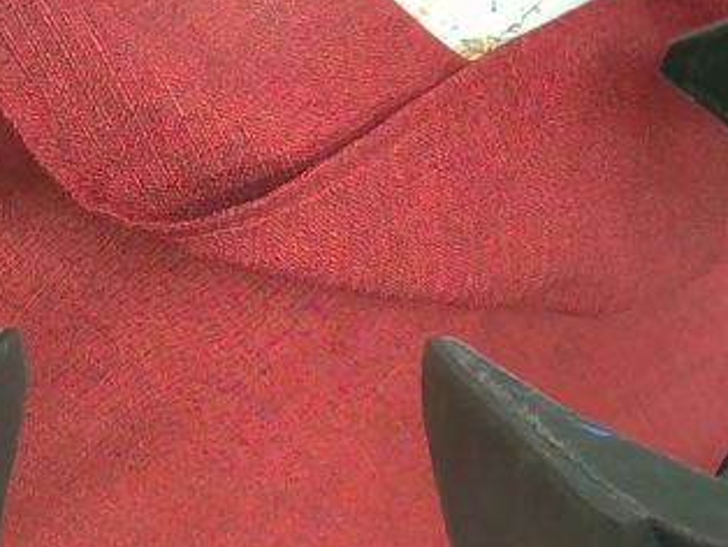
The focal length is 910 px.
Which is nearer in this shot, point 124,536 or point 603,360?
point 124,536

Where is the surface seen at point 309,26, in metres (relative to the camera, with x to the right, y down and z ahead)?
(-0.014, -0.061, 0.225)

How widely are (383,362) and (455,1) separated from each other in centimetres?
11.1

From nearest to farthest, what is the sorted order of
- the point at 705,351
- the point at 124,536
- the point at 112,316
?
1. the point at 112,316
2. the point at 124,536
3. the point at 705,351

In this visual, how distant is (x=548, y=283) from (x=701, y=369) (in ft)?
0.512

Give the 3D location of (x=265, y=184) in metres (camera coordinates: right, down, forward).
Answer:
(-0.024, -0.021, 0.217)

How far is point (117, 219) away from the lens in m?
0.202

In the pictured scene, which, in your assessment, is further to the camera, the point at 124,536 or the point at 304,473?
the point at 304,473

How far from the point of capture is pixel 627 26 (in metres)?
0.303

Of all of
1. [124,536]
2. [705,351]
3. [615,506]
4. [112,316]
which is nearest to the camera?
[615,506]

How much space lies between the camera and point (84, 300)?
217 mm

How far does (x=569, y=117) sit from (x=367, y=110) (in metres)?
0.077

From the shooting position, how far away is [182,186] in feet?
0.666

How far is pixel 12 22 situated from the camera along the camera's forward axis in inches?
7.03

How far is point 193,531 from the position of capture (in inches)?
10.24

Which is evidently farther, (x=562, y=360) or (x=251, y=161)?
(x=562, y=360)

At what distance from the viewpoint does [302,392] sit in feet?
0.889

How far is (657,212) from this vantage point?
323 mm

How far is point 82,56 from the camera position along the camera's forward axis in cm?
18.8

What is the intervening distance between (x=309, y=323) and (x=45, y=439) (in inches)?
3.22

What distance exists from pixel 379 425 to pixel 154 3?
156 mm

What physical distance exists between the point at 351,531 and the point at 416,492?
0.091 feet

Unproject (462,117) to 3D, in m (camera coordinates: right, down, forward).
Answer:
(0.026, -0.043, 0.252)
